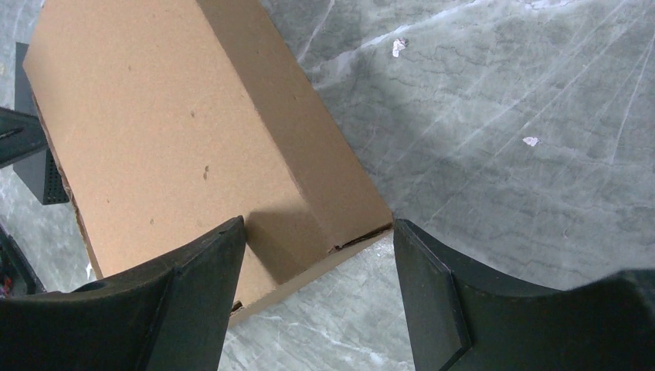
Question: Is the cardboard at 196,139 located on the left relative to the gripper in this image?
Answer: Yes.

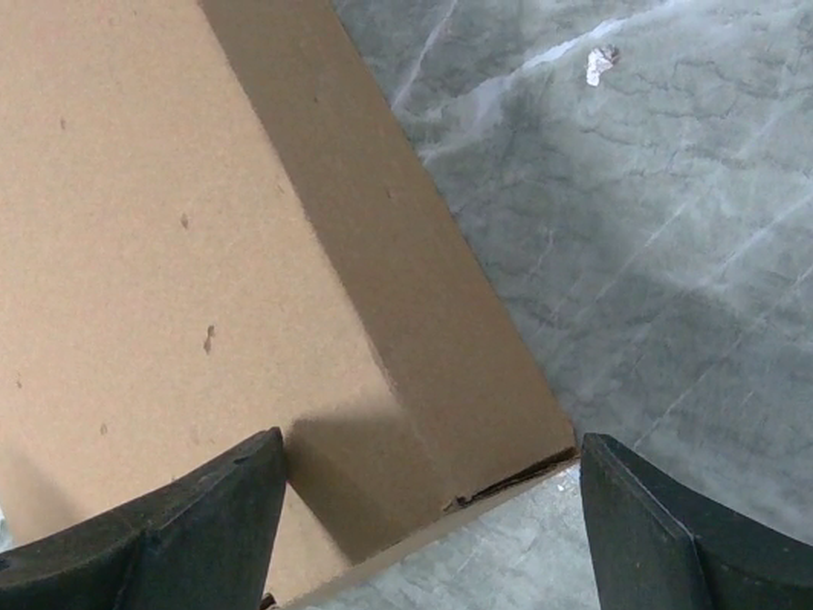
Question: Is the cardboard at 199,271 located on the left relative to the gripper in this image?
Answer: Yes.

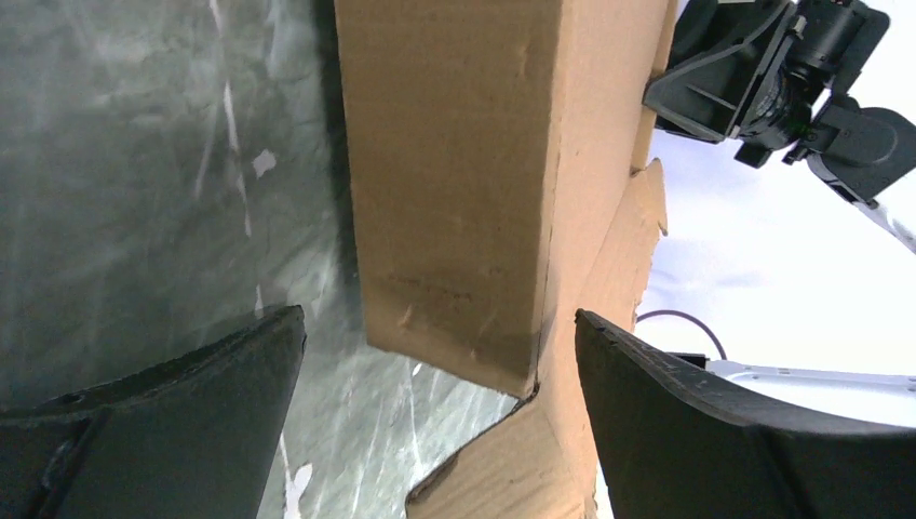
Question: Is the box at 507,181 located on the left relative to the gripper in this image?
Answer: No.

